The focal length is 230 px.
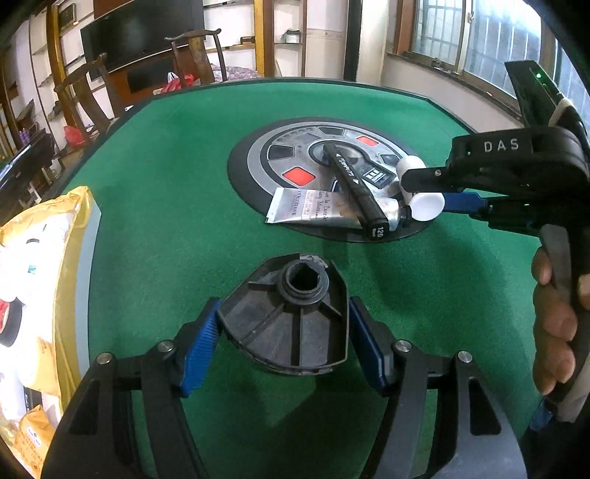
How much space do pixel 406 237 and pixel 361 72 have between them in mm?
1889

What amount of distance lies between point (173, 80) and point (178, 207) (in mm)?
1917

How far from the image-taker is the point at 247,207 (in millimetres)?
187

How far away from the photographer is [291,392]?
103mm

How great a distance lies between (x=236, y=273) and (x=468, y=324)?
6.84 inches

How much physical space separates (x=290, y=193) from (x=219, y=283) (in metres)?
0.093

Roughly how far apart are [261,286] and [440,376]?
90 mm

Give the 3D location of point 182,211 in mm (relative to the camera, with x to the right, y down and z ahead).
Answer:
(-89, -28, 186)

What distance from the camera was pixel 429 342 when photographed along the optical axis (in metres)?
0.114

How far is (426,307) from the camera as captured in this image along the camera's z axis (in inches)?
5.09

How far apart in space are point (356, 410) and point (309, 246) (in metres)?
0.113

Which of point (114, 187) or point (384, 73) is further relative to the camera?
point (384, 73)

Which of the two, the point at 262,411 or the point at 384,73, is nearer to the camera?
the point at 262,411

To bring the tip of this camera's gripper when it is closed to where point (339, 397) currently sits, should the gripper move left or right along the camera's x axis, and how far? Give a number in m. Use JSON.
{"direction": "right", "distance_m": 0.031}

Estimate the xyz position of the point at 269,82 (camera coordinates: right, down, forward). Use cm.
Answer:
(-3.3, -39.2, 45.6)

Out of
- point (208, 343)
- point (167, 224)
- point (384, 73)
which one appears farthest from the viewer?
point (384, 73)

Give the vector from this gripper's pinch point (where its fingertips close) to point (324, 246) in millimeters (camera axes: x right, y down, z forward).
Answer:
(30, -32, 31)

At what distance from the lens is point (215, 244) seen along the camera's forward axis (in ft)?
0.539

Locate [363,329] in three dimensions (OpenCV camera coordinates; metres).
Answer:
(0.033, 0.035, 0.084)

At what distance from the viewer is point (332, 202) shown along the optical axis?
0.169 m

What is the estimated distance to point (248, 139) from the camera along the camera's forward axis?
0.854ft

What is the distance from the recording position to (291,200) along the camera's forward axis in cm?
18.1

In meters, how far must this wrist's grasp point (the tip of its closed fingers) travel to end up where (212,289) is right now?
0.047

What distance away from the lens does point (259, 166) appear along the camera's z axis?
0.726 feet

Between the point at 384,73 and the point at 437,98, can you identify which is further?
the point at 384,73

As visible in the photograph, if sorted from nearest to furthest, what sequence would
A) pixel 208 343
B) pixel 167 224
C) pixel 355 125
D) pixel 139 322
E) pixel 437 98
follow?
pixel 208 343 → pixel 139 322 → pixel 167 224 → pixel 355 125 → pixel 437 98

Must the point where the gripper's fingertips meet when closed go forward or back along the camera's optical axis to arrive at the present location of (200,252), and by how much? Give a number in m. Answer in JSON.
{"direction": "forward", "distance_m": 0.029}
